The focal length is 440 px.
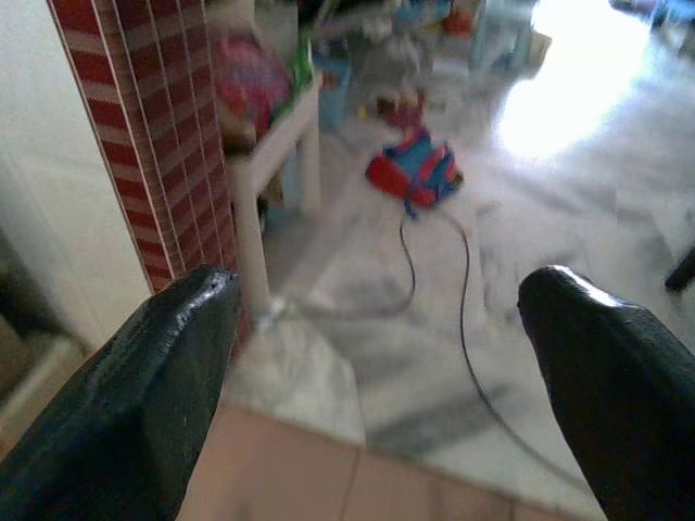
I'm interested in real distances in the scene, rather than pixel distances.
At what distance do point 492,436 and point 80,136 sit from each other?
2.605 ft

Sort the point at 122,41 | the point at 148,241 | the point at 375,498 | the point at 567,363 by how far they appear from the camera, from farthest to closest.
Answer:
the point at 375,498, the point at 148,241, the point at 122,41, the point at 567,363

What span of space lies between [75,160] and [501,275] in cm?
90.1

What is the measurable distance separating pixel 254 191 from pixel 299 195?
40.0cm

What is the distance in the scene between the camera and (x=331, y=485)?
0.741 metres

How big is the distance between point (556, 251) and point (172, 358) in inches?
48.16

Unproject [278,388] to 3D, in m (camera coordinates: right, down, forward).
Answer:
(-0.132, 0.256, 0.847)

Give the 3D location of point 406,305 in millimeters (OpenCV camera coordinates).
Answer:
(134, 113, 988)

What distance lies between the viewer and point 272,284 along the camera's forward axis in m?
1.010

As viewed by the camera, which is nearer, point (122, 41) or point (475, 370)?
point (122, 41)

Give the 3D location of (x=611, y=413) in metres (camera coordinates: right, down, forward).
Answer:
(0.042, 0.025, 0.069)

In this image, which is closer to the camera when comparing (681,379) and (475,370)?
(681,379)

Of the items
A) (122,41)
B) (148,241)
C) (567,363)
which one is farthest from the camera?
(148,241)

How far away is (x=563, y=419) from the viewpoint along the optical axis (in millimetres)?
83

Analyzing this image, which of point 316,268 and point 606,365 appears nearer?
point 606,365

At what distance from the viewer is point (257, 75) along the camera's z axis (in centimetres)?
80.0

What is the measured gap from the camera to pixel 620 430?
6.7cm

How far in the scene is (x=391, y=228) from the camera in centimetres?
117.3

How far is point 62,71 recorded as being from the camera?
1.444ft

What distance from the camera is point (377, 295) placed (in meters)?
1.004

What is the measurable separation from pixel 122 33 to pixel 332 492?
709 mm

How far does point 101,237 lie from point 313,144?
58.1 cm

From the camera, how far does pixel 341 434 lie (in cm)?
79.6
